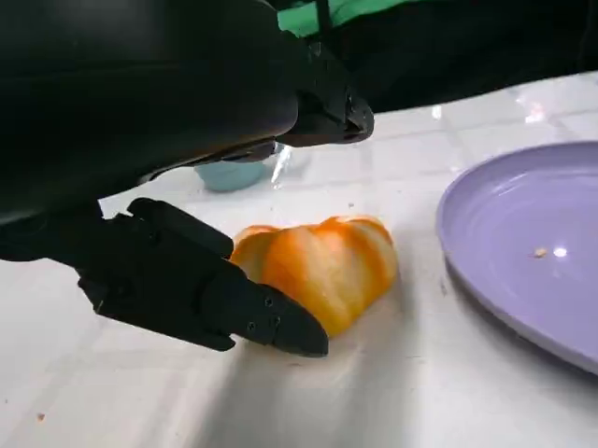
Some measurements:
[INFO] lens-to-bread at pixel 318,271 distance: 178 mm.
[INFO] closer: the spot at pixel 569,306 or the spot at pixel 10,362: The spot at pixel 569,306.
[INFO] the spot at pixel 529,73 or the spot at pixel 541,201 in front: The spot at pixel 541,201.
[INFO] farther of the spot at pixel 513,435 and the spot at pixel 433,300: The spot at pixel 433,300.
